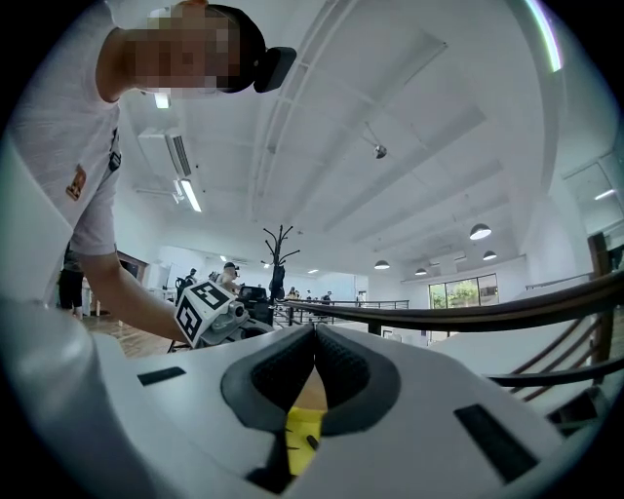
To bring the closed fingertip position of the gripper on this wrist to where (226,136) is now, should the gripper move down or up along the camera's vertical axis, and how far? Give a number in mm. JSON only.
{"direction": "up", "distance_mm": 2465}

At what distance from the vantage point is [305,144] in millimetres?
2767

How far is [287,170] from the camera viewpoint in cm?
343.8

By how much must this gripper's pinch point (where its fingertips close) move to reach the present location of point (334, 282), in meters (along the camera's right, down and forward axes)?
(1.047, 1.369, 6.549)

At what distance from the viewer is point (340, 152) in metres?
2.832

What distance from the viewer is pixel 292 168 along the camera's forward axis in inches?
133.06

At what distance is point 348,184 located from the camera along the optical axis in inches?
152.28

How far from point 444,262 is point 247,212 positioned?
8.920 metres

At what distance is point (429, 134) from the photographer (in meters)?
2.086

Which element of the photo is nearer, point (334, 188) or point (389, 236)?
point (334, 188)

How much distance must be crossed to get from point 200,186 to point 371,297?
8009 millimetres

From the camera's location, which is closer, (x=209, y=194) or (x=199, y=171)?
(x=199, y=171)

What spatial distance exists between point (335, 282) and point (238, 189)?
5.384 metres

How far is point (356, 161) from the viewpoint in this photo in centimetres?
312.3

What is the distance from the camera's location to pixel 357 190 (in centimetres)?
405.1

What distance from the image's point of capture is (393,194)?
3.970 meters

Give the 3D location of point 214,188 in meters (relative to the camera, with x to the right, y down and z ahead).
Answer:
(-2.947, -1.907, 3.780)

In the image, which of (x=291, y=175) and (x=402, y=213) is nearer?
(x=291, y=175)

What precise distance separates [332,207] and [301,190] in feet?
4.148

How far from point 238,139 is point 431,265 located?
9.032m

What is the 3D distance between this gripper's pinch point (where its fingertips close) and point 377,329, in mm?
772

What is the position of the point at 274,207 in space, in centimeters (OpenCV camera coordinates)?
(-130.7, -153.1, 486.4)

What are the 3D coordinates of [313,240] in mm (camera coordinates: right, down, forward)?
(48, -502, 6553)

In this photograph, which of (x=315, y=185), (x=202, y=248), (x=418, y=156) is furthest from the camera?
(x=202, y=248)

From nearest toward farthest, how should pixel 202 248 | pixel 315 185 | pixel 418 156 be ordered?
pixel 418 156
pixel 315 185
pixel 202 248

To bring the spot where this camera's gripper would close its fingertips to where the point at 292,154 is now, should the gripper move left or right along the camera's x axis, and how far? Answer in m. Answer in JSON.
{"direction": "left", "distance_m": 0.438}

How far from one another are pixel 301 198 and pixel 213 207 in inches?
128.71
